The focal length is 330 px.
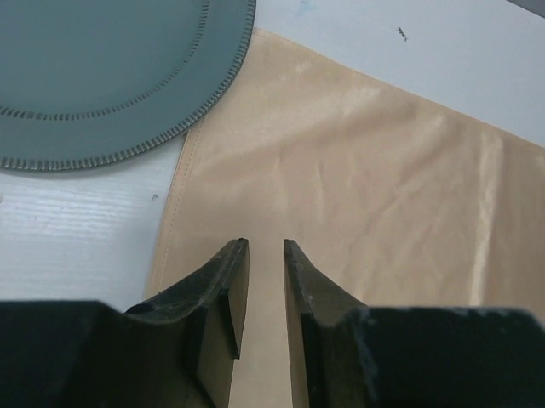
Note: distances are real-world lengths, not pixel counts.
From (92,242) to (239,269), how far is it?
4.35 inches

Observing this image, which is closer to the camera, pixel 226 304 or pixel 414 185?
pixel 226 304

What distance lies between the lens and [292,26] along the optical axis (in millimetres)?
230

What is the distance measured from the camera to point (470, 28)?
28.8 centimetres

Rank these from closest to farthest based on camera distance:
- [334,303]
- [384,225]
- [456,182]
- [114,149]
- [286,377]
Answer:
1. [334,303]
2. [114,149]
3. [286,377]
4. [384,225]
5. [456,182]

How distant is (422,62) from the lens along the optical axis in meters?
0.267

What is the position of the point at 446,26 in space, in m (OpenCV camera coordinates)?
(0.145, -0.153, 0.279)

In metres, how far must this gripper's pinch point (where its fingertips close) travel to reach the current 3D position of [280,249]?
0.068

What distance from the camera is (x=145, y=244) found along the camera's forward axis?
189 millimetres

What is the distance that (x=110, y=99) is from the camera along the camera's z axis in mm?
180

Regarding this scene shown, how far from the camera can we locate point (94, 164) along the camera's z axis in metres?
0.165

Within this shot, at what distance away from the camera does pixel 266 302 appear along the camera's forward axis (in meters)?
0.211

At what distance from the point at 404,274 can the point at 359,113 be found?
12.4cm

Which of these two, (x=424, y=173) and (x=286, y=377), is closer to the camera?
(x=286, y=377)

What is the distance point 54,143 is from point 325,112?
16.5 cm

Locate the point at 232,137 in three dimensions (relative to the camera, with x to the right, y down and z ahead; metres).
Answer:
(-0.028, -0.044, 0.210)

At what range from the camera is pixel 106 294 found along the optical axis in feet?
0.593

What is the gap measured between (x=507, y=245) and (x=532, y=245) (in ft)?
0.103

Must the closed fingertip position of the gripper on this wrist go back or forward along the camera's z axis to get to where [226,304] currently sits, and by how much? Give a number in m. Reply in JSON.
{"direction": "back", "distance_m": 0.061}

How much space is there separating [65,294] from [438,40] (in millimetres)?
325

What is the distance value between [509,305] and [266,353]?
219mm

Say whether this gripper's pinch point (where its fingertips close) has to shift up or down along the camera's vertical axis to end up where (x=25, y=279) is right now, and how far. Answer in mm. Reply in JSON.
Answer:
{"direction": "down", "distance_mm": 21}

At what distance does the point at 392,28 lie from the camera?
0.259 meters

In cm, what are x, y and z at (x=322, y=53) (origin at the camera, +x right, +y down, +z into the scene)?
(3.3, -11.0, 23.6)

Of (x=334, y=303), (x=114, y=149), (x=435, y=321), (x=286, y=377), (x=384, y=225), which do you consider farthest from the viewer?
(x=384, y=225)

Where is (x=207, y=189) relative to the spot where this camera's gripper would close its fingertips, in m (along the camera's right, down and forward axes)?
(-0.037, -0.027, 0.053)
